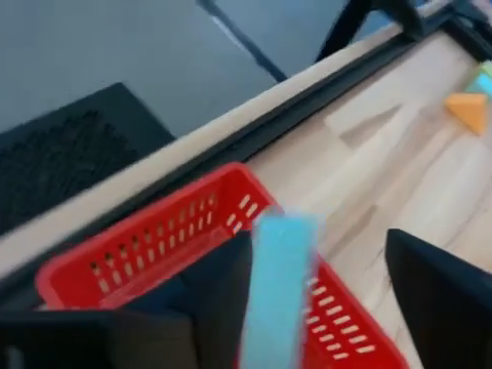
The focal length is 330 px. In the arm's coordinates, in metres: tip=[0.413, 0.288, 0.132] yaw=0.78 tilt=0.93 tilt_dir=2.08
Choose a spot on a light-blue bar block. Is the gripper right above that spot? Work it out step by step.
Light-blue bar block: pixel (280, 282)
Going straight down, the gripper lands at: (266, 290)
Error right in the picture ≈ 0.006 m
Error up in the picture ≈ 0.004 m
Picture right, in the arm's axes = (cos(yaw), sin(yaw)) = (cos(0.78), sin(0.78)) = (0.711, 0.703)
Picture up, in the arm's axes = (-sin(yaw), cos(yaw)) = (-0.703, 0.711)
Move = error right * picture right + error up * picture up = 0.006 * (0.711, 0.703) + 0.004 * (-0.703, 0.711) = (0.001, 0.007) m
Goal = tip + move = (0.413, 0.288) + (0.001, 0.007) = (0.414, 0.295) m
Length of the move = sqrt(0.001^2 + 0.007^2) = 0.007 m
Lined up (within 0.02 m)? 0.007 < 0.02, so yes
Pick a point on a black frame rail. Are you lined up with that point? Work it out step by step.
Black frame rail: pixel (296, 100)
Going straight down, the gripper lands at: (266, 290)
Error right in the picture ≈ 0.030 m
Error up in the picture ≈ 0.168 m
Picture right, in the arm's axes = (cos(yaw), sin(yaw)) = (cos(0.78), sin(0.78)) = (0.711, 0.703)
Picture up, in the arm's axes = (-sin(yaw), cos(yaw)) = (-0.703, 0.711)
Move = error right * picture right + error up * picture up = 0.030 * (0.711, 0.703) + 0.168 * (-0.703, 0.711) = (-0.097, 0.141) m
Goal = tip + move = (0.413, 0.288) + (-0.097, 0.141) = (0.316, 0.429) m
Length of the move = sqrt((-0.097)^2 + 0.141^2) = 0.171 m
Lined up (within 0.02 m)? 0.171 >= 0.02, so no
